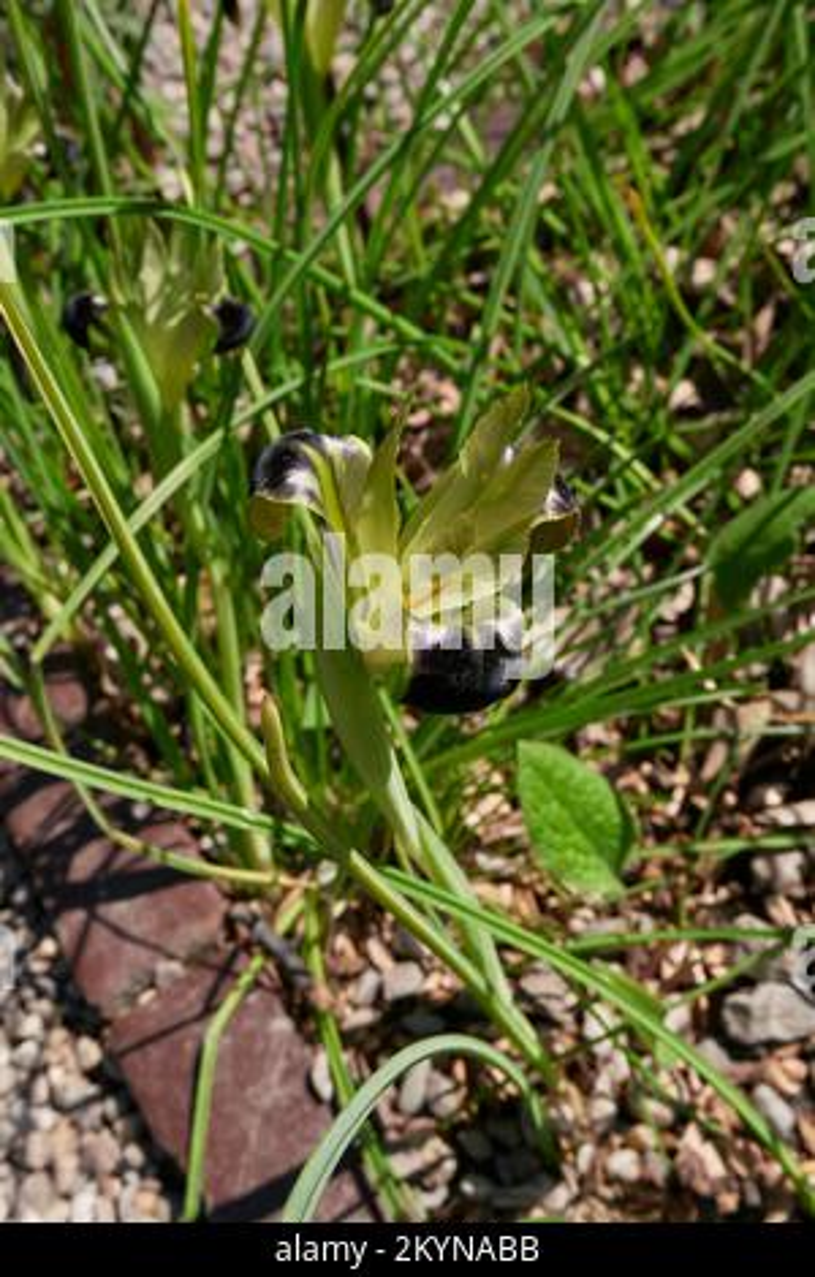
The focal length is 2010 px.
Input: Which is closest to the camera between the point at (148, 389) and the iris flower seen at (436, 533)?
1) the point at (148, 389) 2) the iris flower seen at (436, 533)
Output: 2)
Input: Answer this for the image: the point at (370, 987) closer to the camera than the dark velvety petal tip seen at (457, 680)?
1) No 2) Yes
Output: 1)
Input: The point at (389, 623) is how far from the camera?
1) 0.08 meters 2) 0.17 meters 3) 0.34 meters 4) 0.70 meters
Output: 3)
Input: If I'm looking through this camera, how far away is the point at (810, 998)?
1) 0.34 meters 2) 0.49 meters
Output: 2)
